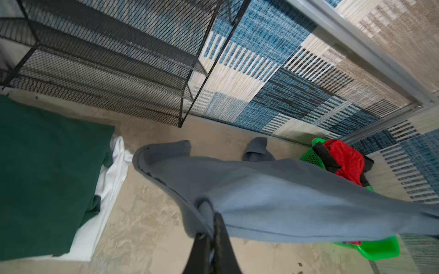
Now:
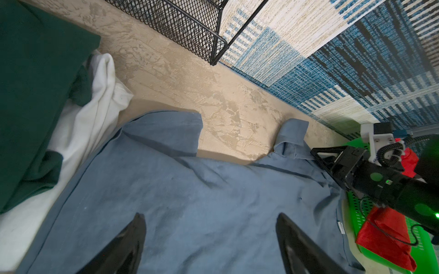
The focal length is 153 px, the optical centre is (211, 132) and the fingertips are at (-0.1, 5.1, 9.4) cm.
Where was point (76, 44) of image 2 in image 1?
[104, 135]
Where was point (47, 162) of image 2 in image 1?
[95, 200]
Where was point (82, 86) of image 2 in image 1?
[108, 156]
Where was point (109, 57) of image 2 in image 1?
[120, 137]
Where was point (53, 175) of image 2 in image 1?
[97, 207]
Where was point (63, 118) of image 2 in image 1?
[99, 175]
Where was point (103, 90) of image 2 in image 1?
[118, 156]
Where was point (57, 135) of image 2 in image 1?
[97, 185]
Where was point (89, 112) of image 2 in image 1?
[112, 170]
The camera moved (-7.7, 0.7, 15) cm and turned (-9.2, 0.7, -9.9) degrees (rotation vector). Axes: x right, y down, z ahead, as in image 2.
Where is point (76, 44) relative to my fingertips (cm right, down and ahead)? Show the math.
Same point in image 1: (104, 135)
Lens distortion: small, but non-square pixels can throw off triangulation
Estimated depth ≈ 17.3 cm
Right of the camera ≈ -15.2 cm
Down from the camera ≈ -9.3 cm
From the fingertips = (right, down, depth) - fingertips = (-15.2, -9.3, 17.3) - (-0.1, 5.1, 9.4) = (-15.1, -14.4, 7.9) cm
Would closing now pinch that exact spot? no
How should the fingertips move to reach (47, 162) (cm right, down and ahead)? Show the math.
Same point in image 1: (95, 200)
Lens distortion: small
Corrected for the turn = (95, 200) rotated by (9.2, -0.7, 9.9) degrees = (90, 153)
Shift in x = 90 - 47 = 43 px
Pixels from centre = 90 - 211 = -121 px
Depth = (focal length * move right - pixels from centre * move ahead) / shift = (153 * (-7.7) - (-121) * 15) / 43 = (-1178.1 - (-1815)) / 43 = 636.9 / 43 = 14.8 cm
Right of the camera ≈ -15.8 cm
Down from the camera ≈ 2.7 cm
From the fingertips = (right, down, depth) - fingertips = (-15.8, 2.7, 14.8) - (-0.1, 5.1, 9.4) = (-15.7, -2.4, 5.4) cm
Would closing now pinch that exact spot? no
